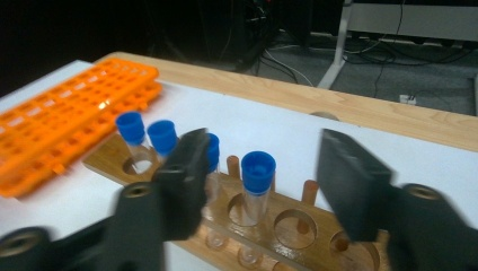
### how big is the blue cap at (x=257, y=163) lengthwise
In centimetres, please. Just the number.
2.1

### open gripper how much for the blue cap at (x=257, y=163)? In centimetres, please. Just the number.
1.4

### which of the orange rack at (x=52, y=128) and the wooden tube rack at (x=316, y=248) does the camera see from farther away
orange rack

